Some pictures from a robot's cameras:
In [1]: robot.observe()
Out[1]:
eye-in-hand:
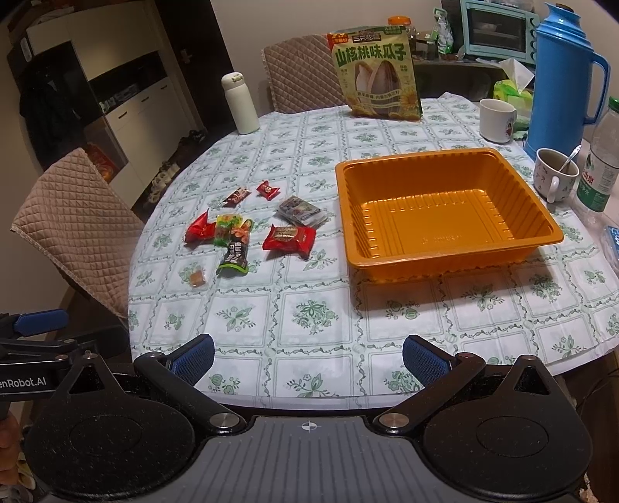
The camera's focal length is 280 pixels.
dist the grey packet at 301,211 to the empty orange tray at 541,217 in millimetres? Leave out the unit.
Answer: 340
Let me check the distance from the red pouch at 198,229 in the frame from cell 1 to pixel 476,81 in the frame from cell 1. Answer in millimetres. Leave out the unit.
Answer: 1468
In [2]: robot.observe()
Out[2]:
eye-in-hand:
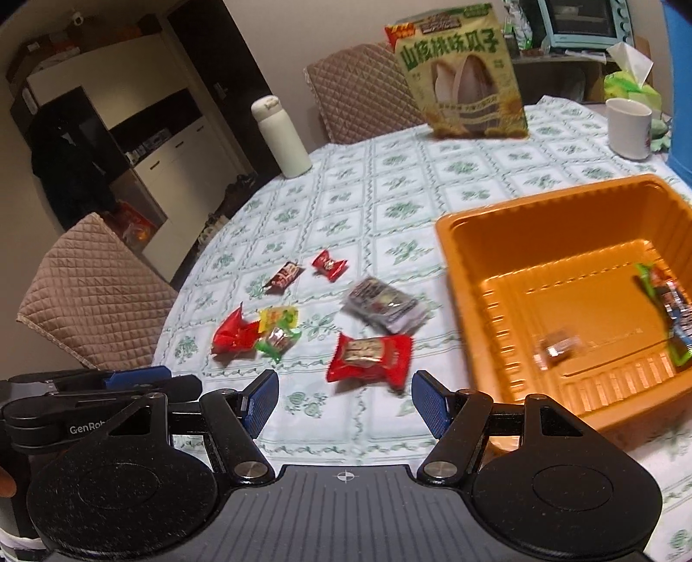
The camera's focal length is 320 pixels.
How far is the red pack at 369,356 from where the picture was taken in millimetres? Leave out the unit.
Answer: 252
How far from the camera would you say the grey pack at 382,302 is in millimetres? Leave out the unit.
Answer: 294
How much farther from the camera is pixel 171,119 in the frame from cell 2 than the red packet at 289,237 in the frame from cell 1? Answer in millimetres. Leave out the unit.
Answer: 1803
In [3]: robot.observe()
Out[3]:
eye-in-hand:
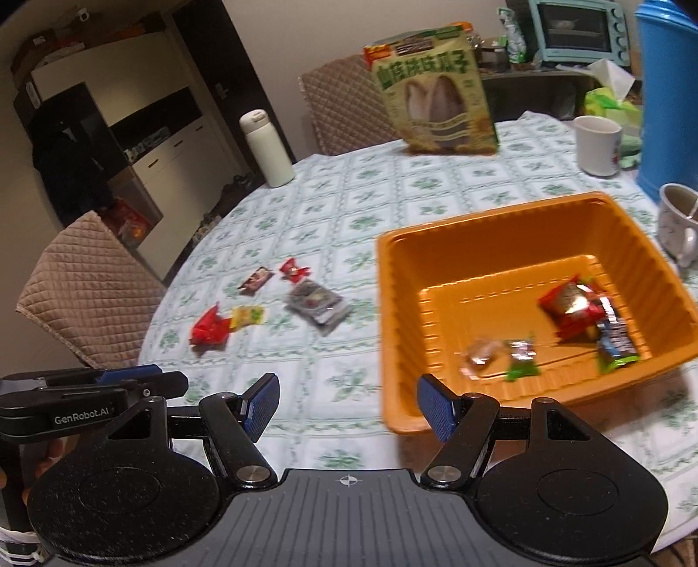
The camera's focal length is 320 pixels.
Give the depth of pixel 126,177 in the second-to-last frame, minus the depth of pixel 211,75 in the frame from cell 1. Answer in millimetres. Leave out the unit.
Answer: -765
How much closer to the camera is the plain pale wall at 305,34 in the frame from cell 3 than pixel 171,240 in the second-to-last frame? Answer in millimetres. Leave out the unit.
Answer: 1054
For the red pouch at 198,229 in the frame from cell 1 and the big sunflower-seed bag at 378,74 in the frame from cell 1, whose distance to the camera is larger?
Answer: big sunflower-seed bag
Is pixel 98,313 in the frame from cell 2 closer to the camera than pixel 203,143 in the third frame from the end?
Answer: Yes
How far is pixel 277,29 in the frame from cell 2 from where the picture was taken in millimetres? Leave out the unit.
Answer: 988
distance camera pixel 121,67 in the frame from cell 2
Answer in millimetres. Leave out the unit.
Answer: 1545
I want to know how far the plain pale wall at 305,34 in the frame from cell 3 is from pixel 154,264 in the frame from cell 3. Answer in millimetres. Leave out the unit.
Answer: 1741
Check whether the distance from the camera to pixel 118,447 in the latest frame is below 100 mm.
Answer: Yes
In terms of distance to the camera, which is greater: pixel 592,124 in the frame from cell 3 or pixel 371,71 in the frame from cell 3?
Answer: pixel 371,71 in the frame from cell 3
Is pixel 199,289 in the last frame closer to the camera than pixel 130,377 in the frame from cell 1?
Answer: No
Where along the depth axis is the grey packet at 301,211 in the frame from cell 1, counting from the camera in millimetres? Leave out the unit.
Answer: 426
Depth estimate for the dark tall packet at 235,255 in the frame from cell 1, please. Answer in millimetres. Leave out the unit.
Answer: 406
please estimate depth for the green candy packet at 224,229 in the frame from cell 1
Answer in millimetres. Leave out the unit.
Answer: 437
